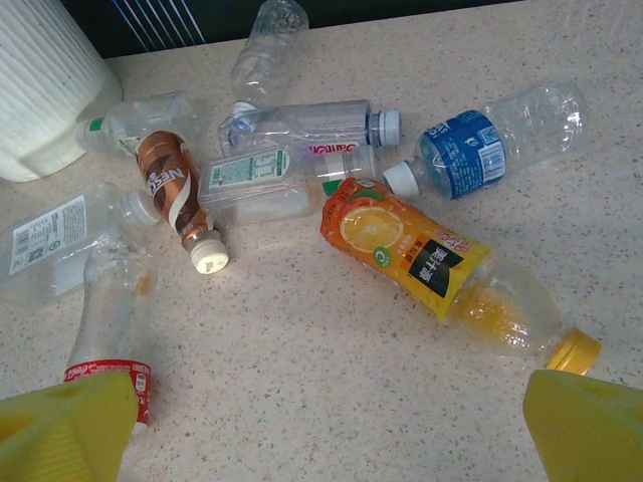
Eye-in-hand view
If the blue-label bottle at x=472, y=151 is tapped gently on its right side as the camera sees it, so it shifts a bit, are the brown bottle at x=171, y=196 and the blue-label bottle at x=472, y=151 closer together or further apart afterwards?
[a] closer together [b] further apart
a
If objects were handed over in order from the top of the image to the bottom, which of the blue-label bottle at x=472, y=151 or the red-label bottle at x=111, y=311 would be handed over last?
[a] the blue-label bottle [b] the red-label bottle
b
Along the camera's left-right direction, which way would the brown bottle at x=171, y=196 have to move to get farther from the orange juice bottle at x=422, y=261: left or right?
[a] left [b] right
a
Where would you grab the orange juice bottle at x=422, y=261, its left or right side, to pull it out toward the nearest side edge of the image?
[a] right [b] left
a
To widen the gap between the blue-label bottle at x=472, y=151 and the red-label bottle at x=111, y=311 by moving only the blue-label bottle at x=472, y=151, should it be shoved right or left in the image?
[a] left [b] right
b
